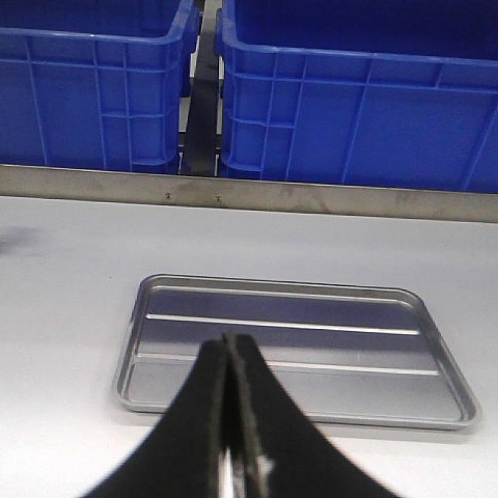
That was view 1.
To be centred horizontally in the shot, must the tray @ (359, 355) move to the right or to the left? Left
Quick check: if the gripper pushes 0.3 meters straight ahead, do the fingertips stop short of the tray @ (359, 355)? No
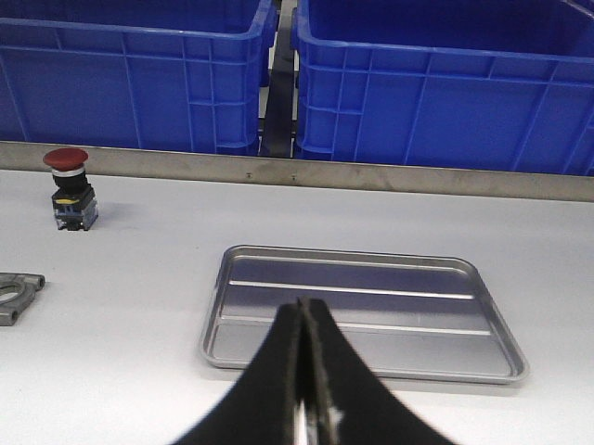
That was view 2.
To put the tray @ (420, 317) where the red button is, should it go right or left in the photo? Left
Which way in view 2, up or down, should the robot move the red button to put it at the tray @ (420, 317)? Down
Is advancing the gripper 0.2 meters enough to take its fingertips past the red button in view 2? No
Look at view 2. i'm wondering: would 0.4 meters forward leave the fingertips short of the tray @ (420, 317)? No
